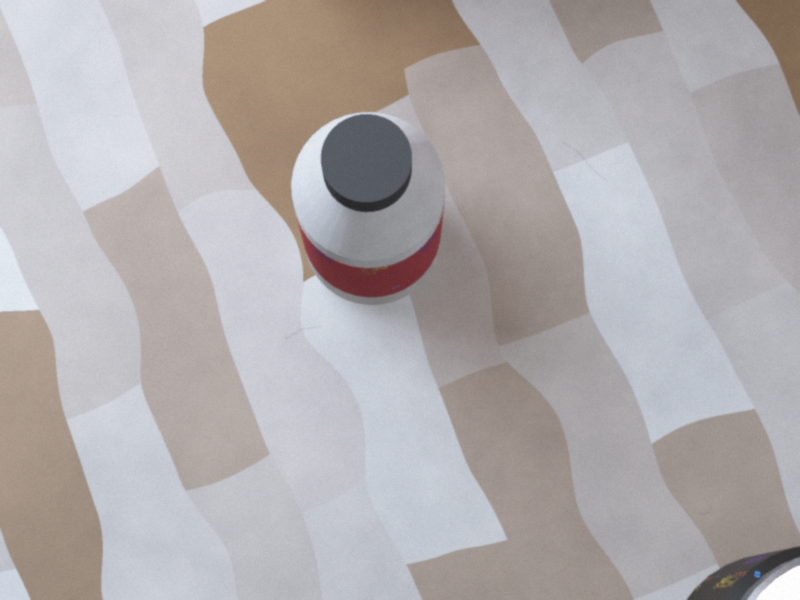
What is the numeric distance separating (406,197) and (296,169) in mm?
43

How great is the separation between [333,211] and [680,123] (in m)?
0.174

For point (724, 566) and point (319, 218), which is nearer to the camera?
point (319, 218)

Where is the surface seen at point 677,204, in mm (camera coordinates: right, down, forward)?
(110, -38, 637)

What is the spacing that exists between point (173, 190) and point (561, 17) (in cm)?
17.1

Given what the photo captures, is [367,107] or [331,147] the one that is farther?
[367,107]

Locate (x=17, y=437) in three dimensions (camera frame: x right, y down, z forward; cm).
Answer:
(-14.7, 5.3, 61.9)

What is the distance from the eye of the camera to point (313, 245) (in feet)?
1.863

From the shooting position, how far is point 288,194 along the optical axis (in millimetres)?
638

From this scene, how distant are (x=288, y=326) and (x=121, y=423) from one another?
0.074m

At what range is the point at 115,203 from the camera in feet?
2.092

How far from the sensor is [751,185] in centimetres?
63.9

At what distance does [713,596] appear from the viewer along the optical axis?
1.800ft

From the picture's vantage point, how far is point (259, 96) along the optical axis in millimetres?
647

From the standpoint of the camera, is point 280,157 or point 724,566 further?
point 280,157

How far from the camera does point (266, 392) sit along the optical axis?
0.623m

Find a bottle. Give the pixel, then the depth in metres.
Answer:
(369, 206), 0.528 metres

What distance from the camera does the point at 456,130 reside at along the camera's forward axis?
644 mm
